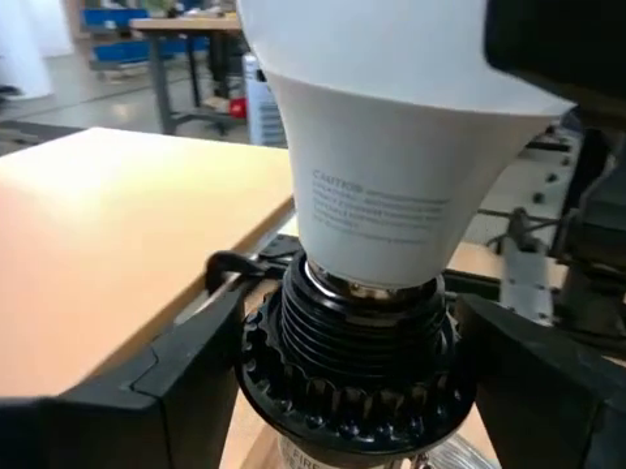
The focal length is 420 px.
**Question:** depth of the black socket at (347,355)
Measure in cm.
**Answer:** 8.2cm

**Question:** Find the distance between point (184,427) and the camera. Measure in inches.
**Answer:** 2.7in

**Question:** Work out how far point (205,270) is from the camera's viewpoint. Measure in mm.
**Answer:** 567mm

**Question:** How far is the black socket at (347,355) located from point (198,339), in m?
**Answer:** 0.029m

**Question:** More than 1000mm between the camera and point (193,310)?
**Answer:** no

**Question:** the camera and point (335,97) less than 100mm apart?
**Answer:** yes

